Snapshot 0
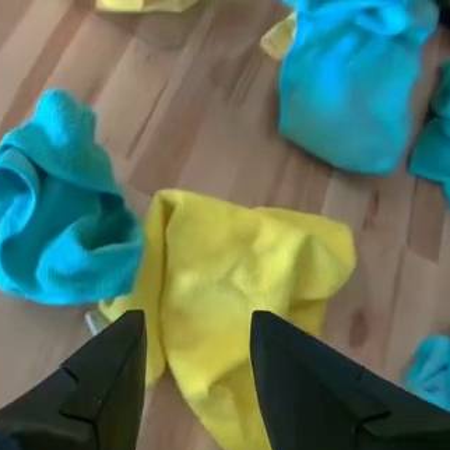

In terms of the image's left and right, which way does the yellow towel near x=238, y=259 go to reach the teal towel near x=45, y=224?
Left.
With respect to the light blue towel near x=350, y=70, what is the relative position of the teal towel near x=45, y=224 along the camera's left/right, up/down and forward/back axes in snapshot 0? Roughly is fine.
Left: 0.25 m / down: 0.15 m / back: 0.13 m.
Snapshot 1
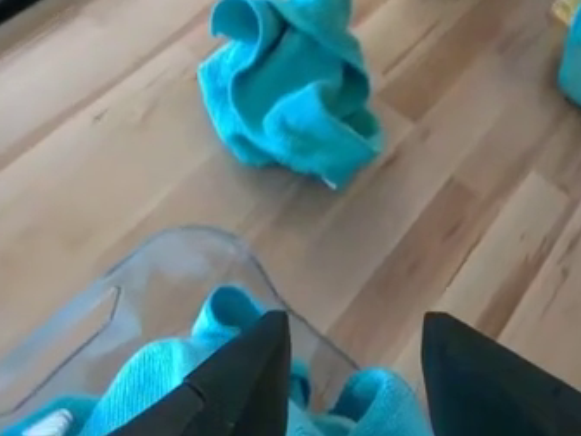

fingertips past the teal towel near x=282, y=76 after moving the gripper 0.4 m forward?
Yes.
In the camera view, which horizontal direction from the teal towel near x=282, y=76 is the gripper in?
Right.
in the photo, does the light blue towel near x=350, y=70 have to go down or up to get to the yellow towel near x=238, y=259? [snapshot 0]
Down.
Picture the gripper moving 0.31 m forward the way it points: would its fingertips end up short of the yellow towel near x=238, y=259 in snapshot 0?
No.
